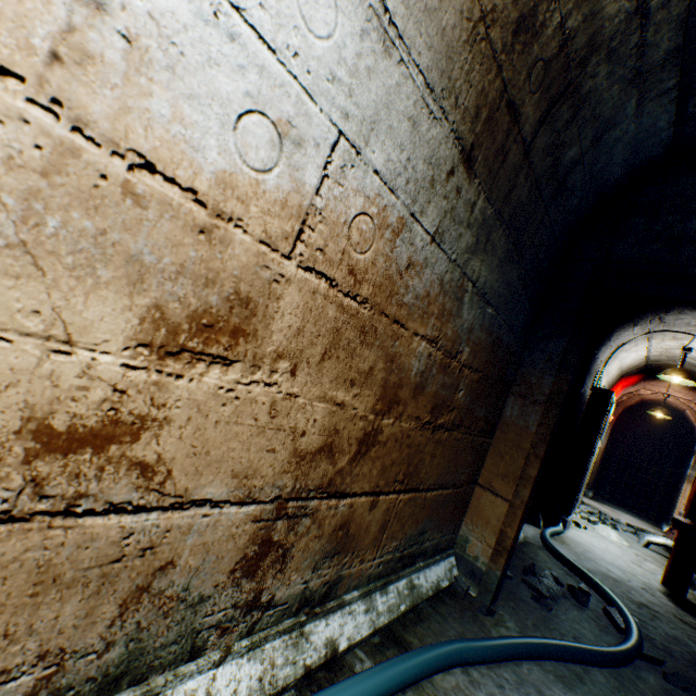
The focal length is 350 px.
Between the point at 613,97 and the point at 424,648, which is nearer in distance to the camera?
the point at 424,648

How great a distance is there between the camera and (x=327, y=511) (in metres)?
1.21

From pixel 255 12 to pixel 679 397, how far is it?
1068 centimetres

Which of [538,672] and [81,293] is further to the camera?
[538,672]

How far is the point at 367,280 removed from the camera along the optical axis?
1061 mm

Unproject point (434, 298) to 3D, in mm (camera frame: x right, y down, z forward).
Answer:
(339, -194, 1366)

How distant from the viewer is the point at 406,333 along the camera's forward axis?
1285 mm

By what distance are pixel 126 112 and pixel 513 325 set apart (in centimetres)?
206

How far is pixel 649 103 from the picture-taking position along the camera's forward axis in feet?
5.90

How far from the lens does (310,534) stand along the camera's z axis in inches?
46.1

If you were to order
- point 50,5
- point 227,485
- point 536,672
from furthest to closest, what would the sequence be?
point 536,672
point 227,485
point 50,5

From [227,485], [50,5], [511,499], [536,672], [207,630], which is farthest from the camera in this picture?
[511,499]

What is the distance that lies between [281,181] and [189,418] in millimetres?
563

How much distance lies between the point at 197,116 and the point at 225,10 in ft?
0.63

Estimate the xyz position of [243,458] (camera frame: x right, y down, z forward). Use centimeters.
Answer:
(-27, 28, 89)

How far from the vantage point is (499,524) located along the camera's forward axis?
218cm

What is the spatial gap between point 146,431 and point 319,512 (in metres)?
0.69

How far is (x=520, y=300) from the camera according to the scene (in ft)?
6.77

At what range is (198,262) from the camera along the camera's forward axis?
27.3 inches

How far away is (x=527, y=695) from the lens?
1517 millimetres

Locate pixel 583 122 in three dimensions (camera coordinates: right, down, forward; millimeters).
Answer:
(1179, -1130, 1742)

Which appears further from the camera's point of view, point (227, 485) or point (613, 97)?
point (613, 97)

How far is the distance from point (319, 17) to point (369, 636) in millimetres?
2081
